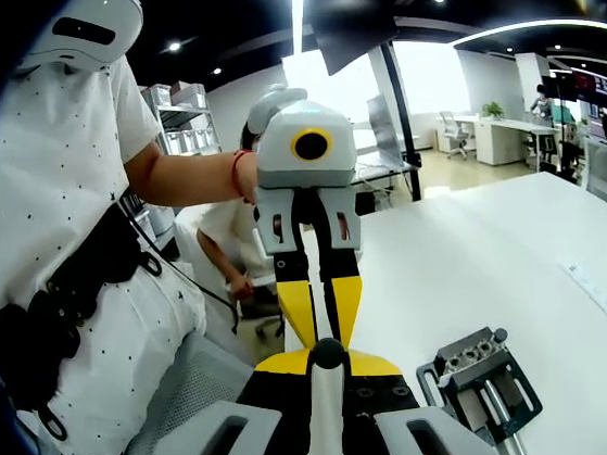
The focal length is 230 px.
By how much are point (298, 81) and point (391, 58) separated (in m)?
3.764

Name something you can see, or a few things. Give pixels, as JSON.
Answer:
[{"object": "washed-out window", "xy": [431, 75]}]

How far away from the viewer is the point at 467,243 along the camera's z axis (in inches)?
16.50

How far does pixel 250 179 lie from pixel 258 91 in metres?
4.441

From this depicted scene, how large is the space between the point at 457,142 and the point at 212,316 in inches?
185.44

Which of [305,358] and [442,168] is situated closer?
[305,358]

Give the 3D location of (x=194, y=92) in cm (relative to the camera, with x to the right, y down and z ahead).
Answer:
(-135.9, -165.9, 225.2)

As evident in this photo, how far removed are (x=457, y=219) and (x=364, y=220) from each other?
0.889ft

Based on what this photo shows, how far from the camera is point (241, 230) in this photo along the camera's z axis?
34.64 inches

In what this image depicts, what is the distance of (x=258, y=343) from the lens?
116.1 cm

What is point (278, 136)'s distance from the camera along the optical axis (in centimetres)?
14.9

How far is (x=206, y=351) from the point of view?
0.780ft

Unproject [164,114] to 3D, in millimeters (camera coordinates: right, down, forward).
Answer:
(-1426, -1155, 1823)

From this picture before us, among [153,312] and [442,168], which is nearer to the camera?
[153,312]

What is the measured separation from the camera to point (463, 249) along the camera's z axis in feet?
1.342

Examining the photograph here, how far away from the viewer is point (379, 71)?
3.548 meters

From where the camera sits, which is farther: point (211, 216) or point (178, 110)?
point (178, 110)

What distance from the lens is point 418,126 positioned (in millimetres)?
4004
